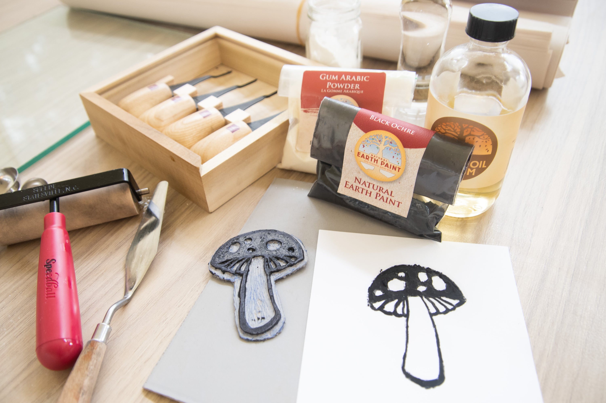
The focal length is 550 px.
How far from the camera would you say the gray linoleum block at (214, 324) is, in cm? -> 34.4 cm
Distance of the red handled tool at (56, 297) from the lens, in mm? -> 330 mm
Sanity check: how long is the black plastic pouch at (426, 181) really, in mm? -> 106 mm
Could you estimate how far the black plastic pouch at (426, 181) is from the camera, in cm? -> 35.8 cm
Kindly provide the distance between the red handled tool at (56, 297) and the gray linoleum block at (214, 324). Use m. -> 0.097 m
